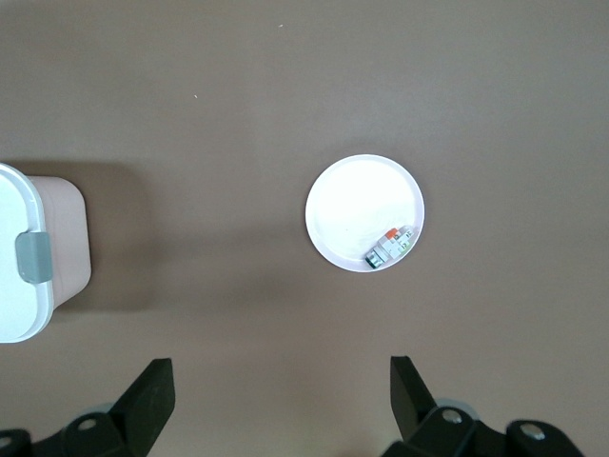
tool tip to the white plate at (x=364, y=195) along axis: 16.8 in
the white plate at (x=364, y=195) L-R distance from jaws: 4.2 in to the right
